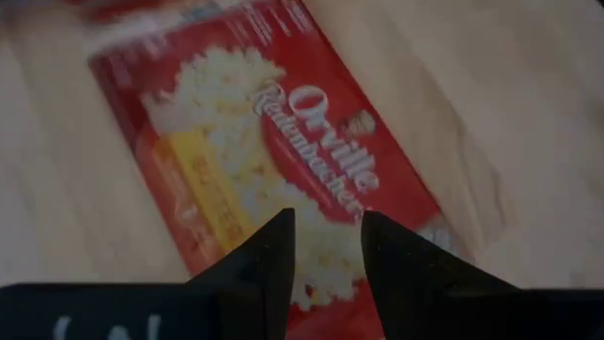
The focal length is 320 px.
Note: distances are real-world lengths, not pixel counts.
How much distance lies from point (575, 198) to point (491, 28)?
0.105m

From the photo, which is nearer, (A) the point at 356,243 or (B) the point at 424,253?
(B) the point at 424,253

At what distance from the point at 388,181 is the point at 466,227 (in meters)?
0.043

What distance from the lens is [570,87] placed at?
0.180 m

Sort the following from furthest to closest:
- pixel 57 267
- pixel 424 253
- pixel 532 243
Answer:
pixel 532 243
pixel 57 267
pixel 424 253

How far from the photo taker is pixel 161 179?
5.19 inches

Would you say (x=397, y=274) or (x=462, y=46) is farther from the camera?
(x=462, y=46)

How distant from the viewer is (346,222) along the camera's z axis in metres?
0.135

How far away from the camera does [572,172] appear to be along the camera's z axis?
0.162 m

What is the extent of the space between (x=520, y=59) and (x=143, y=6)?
0.206 meters

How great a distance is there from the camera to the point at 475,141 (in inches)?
6.32

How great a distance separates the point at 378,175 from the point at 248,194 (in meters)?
0.058

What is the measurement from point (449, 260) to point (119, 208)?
0.122 metres

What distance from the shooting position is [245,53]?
0.504 feet

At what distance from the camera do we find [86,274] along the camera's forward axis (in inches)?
4.71

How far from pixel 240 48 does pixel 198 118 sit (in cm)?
4.1

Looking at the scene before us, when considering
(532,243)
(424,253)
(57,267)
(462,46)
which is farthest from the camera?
(462,46)

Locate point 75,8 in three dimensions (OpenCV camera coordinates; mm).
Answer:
(-108, -77, 151)

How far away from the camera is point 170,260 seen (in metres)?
0.124

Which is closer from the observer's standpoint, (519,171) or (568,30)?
(519,171)

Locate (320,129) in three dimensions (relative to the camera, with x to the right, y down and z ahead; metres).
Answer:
(0.009, -0.019, 0.147)

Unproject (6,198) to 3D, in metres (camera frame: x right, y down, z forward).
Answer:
(-0.115, 0.011, 0.124)

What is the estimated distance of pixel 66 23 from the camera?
149mm
